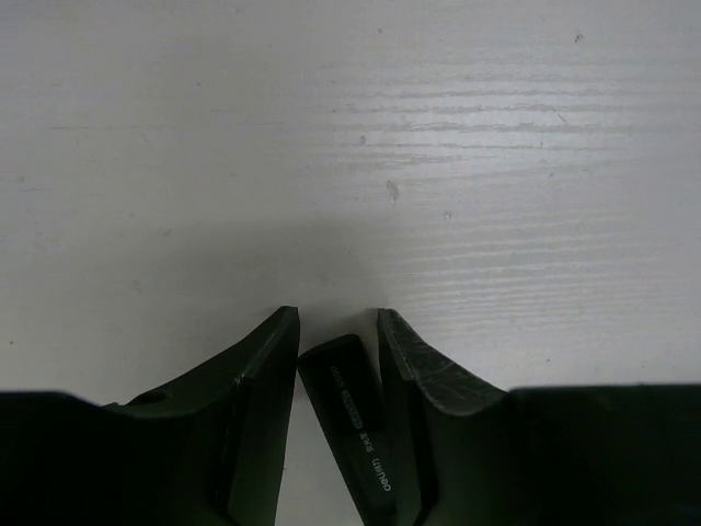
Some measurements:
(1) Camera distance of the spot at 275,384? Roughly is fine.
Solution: roughly 11 centimeters
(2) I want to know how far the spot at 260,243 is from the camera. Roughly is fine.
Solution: roughly 15 centimeters
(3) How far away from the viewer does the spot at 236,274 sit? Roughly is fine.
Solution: roughly 15 centimeters
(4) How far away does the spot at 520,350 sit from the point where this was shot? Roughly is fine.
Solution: roughly 15 centimeters
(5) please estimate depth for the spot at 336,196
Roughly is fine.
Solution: roughly 15 centimeters
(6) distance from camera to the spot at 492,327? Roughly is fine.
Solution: roughly 15 centimeters
